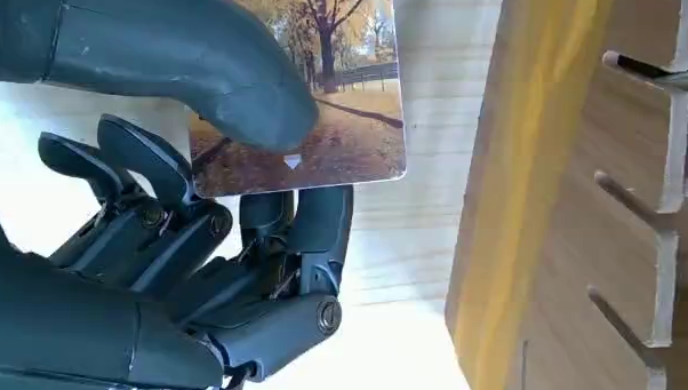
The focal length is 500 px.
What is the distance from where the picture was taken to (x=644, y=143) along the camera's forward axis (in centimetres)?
10.2

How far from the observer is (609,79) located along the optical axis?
113 millimetres

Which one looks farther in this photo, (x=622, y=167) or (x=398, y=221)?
(x=398, y=221)

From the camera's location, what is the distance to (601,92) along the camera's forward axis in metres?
0.115

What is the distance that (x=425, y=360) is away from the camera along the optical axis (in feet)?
0.796

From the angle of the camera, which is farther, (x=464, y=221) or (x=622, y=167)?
(x=464, y=221)

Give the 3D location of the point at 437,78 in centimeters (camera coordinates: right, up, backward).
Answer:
(3.2, 4.0, -17.5)

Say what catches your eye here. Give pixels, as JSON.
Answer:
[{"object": "card", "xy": [317, 55]}]

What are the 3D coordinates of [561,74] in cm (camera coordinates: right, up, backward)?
(5.5, 3.1, -13.2)

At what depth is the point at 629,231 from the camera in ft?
0.350

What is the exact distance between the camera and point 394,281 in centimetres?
21.8

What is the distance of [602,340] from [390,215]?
97 mm

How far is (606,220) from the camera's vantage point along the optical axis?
0.115m

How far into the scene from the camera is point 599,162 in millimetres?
117

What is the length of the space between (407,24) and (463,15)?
0.019m

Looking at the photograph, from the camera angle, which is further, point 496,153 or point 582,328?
point 496,153

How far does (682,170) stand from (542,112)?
4.9cm

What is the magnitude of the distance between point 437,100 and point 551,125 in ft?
0.164
